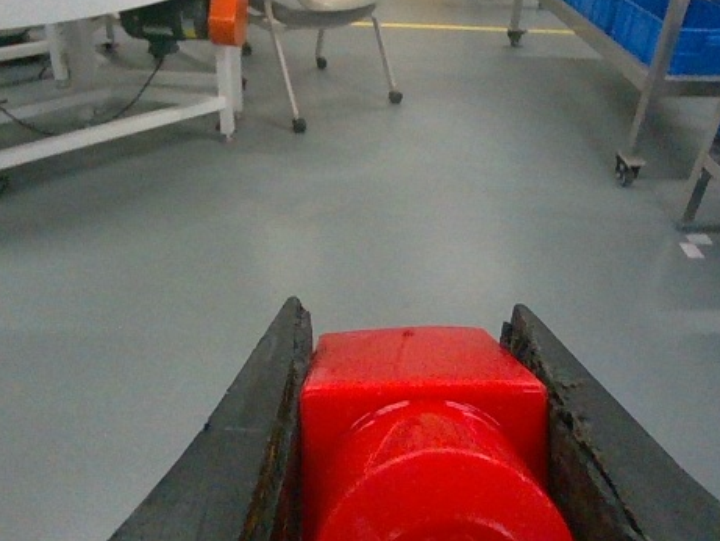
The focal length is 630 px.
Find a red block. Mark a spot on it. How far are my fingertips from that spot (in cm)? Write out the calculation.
Where the fingertips would meet: pixel (399, 325), depth: about 10.1 cm
Red block: pixel (419, 419), depth: about 7.2 cm
Ahead = object depth - fingertip depth = 7.2 - 10.1 = -2.9 cm
Right of the fingertips: about 0.0 cm
Down from the fingertips: about 0.4 cm
Straight-line distance = sqrt(ahead^2 + right^2 + down^2) = sqrt((-2.9)^2 + 0.0^2 + 0.4^2) = 2.9 cm
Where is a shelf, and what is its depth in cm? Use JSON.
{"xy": [653, 78], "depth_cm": 196.6}
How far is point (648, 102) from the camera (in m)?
2.008
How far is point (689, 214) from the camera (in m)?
1.917
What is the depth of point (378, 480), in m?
0.062
